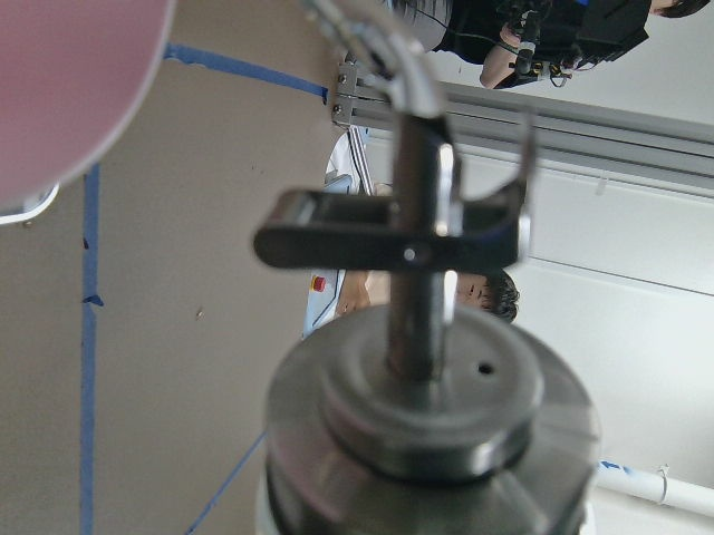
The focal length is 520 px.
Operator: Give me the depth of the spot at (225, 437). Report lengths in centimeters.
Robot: 49.9cm
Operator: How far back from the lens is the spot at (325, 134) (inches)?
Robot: 23.1in
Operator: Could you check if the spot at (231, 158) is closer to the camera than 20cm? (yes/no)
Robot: no
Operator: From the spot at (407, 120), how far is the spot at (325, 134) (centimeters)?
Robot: 49.4cm
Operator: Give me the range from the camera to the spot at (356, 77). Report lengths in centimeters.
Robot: 56.8cm
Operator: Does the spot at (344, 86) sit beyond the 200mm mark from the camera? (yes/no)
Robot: yes
